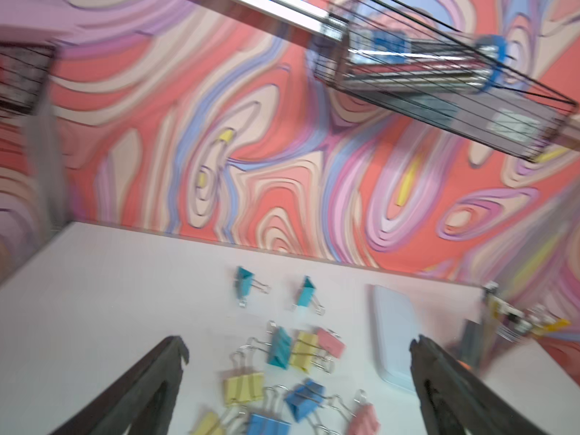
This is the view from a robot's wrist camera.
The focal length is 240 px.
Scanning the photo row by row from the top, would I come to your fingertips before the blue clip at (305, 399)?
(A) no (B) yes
B
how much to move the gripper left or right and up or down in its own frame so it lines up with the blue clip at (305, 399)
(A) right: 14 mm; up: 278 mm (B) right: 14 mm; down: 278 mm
B
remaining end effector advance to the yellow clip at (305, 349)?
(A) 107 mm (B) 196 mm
B
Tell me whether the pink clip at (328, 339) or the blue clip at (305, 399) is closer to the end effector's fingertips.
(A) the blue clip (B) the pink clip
A
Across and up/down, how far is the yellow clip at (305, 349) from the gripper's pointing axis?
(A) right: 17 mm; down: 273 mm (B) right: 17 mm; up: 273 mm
A
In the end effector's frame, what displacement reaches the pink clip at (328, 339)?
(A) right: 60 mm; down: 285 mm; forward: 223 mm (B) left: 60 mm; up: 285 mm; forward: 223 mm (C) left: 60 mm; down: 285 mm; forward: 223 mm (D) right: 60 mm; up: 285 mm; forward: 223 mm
A
